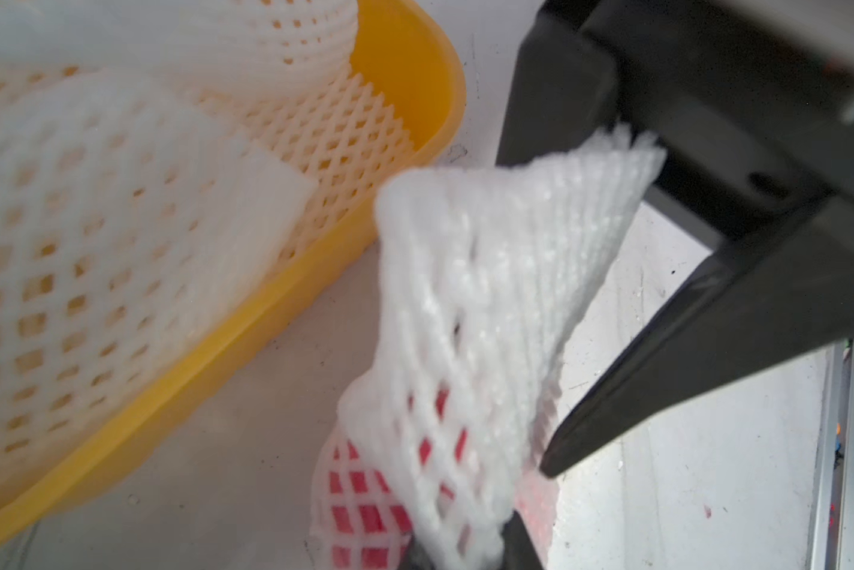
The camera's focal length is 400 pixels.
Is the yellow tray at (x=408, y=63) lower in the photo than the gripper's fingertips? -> no
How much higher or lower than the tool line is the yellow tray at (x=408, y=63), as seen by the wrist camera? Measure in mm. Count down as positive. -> -96
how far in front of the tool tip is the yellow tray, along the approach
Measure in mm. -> 156
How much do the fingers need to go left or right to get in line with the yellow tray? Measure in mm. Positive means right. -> -32
